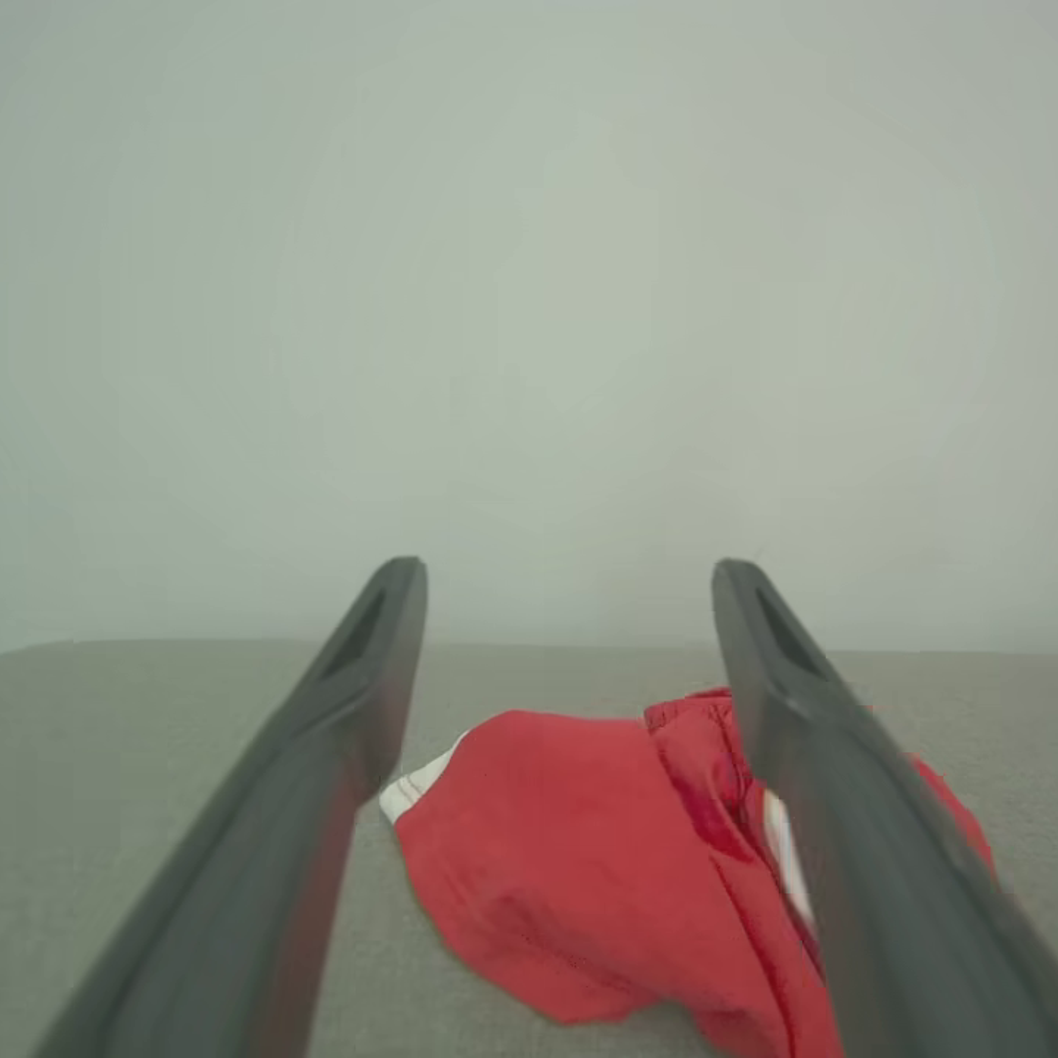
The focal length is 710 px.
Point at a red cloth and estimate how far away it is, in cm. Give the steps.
Location: (592, 876)
Opposite edges: (455, 953), (766, 853)
Span in the image = √((766 - 455)² + (953 - 853)²) = 327 px
Actual span ≈ 11.6 cm
Distance from the camera = focal length · actual span / span in the image = 710 · 11.6 / 327 = 25.2 cm
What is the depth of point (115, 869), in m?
0.28
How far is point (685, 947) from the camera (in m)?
0.21
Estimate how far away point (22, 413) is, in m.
0.56
